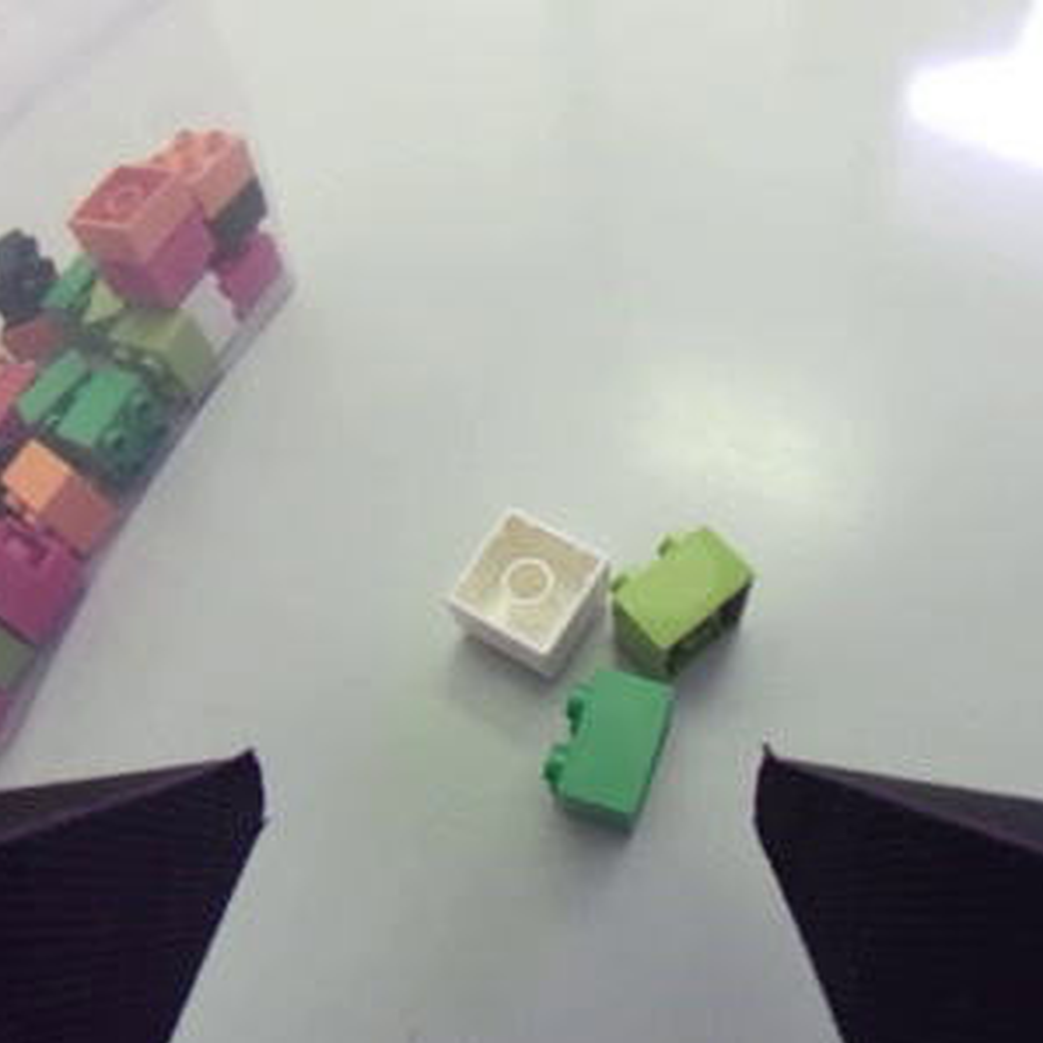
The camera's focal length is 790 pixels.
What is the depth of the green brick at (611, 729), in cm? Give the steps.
Real span ≈ 3.3 cm
Opposite edges: (584, 814), (629, 678)
Span in the image = √((629 − 584)² + (814 − 678)²) = 143 px
Distance = focal length × real span ÷ span in the image = 790 × 3.3 ÷ 143 = 18.2 cm
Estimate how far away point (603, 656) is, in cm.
21.8
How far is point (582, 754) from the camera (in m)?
0.177
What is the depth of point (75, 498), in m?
0.236
